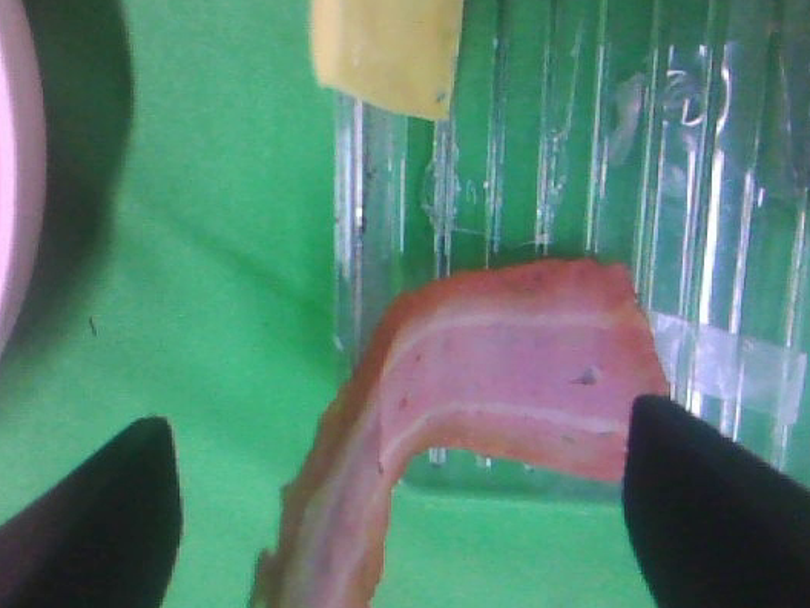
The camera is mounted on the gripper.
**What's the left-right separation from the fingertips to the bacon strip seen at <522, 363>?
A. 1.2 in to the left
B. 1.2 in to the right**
B.

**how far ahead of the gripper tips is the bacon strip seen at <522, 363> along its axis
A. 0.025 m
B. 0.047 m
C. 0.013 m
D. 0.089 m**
B.

